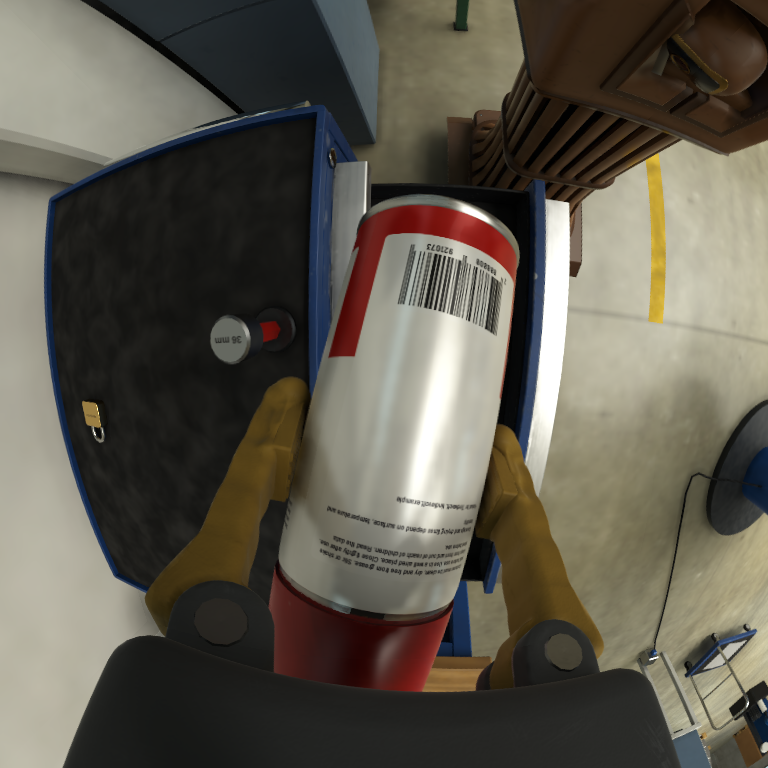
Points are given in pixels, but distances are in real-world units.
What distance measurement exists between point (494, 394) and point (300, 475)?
6.4 centimetres

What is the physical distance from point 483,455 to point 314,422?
0.052m

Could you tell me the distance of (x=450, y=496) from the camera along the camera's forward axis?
9.1 centimetres

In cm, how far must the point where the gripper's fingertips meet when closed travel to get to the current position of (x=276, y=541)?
32.4

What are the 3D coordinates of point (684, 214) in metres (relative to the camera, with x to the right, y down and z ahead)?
(1.268, -0.715, 0.968)

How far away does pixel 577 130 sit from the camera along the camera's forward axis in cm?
39.7

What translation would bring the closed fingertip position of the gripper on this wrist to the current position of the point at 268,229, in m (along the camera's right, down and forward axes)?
(-0.111, -0.164, 0.159)

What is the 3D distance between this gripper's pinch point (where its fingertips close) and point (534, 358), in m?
0.335

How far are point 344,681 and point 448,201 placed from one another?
0.496ft

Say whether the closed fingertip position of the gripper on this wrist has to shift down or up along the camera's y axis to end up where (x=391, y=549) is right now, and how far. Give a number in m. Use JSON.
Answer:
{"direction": "down", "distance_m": 0.023}

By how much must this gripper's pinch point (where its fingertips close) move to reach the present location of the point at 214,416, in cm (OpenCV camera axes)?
(-18.6, 1.5, 21.3)

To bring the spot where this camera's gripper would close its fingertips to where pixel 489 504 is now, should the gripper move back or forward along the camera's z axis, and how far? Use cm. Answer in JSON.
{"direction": "back", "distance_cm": 3.0}

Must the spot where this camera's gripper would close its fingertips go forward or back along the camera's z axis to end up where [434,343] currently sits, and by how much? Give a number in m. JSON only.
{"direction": "back", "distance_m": 0.041}

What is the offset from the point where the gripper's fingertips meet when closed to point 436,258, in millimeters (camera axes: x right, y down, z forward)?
(12, -57, -37)

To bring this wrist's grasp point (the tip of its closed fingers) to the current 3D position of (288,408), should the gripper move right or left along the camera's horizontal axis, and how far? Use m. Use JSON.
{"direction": "left", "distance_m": 0.035}

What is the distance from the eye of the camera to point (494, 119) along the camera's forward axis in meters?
0.849

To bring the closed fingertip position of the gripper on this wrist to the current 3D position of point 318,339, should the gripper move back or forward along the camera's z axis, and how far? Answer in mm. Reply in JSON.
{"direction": "forward", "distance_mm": 172}

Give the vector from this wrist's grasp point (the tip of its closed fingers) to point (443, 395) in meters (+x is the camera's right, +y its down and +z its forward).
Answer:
(0.012, -0.017, -0.042)

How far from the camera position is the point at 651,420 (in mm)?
1197

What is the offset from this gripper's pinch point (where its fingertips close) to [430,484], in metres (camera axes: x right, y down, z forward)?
(0.009, 0.006, -0.046)
